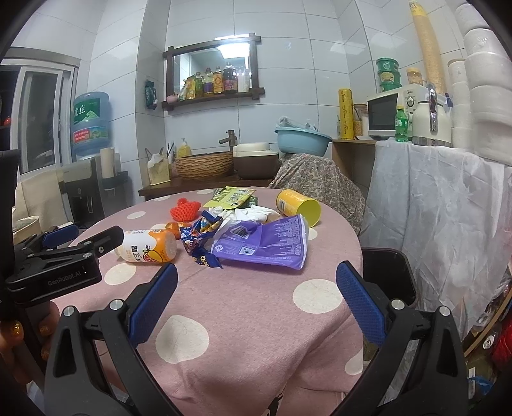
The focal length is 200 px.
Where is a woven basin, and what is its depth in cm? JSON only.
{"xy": [207, 165], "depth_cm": 101.7}
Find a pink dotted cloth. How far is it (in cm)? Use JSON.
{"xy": [240, 334], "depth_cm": 18.7}
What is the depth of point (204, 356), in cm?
15.5
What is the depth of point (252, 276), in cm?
28.9
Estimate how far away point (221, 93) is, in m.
1.177
